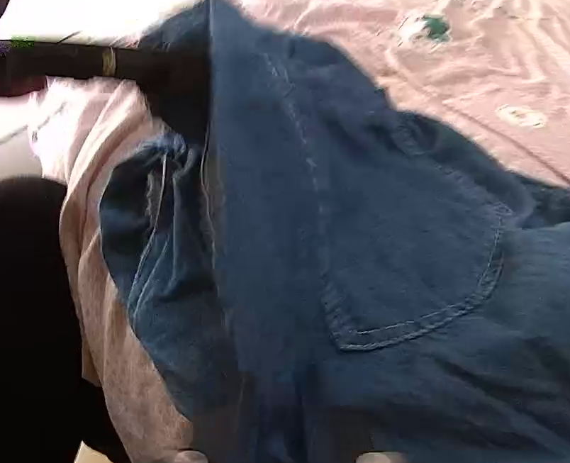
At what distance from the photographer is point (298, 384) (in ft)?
0.387

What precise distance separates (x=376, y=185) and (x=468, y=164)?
4.9cm

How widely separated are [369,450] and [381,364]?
0.142 feet

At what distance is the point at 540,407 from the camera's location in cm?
10.8

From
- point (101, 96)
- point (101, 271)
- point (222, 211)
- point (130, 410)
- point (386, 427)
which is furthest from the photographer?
point (101, 96)

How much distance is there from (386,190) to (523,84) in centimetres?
21.6

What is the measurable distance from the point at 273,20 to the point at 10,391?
412 mm

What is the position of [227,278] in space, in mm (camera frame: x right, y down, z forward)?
(-17, 14, 126)

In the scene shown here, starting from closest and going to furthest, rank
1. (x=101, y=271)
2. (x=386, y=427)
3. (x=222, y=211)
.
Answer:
(x=386, y=427), (x=222, y=211), (x=101, y=271)

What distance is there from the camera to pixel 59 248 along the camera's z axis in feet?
0.871

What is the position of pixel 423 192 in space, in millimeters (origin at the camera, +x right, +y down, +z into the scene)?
(54, -16, 165)

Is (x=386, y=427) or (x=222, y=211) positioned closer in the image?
(x=386, y=427)

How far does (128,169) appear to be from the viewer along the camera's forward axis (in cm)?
21.6

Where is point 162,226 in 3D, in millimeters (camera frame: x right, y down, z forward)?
(-54, -3, 188)

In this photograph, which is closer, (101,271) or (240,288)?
(240,288)

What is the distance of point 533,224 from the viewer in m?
0.162

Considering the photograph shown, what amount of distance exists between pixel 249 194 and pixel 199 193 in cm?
5.8

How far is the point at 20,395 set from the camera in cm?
22.7

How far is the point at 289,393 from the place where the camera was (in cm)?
11.6

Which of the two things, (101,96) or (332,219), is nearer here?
(332,219)

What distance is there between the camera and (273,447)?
0.108 metres

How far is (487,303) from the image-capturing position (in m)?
0.131

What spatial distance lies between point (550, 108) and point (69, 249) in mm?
341
